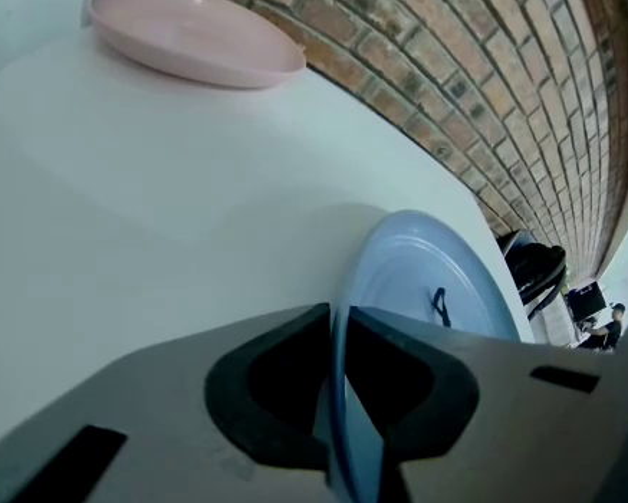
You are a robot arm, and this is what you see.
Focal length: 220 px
Find the depth of pixel (335,99).
0.278 m.
Answer this for the image: pixel (210,268) closer to the camera than pixel (280,108)? (Y/N)
Y.
What's the camera depth reading for pixel (148,206)?
0.092 m.
Pixel (210,268) to pixel (280,108), how far?
0.173 m.
Figure out whether pixel (328,66) or pixel (226,193) is nearer the camera.
Pixel (226,193).
How far does pixel (439,141) lie from the point of view of this shot?
0.409 m.
I'd like to know the distance between pixel (439,141) and pixel (148,206).
0.539 m.
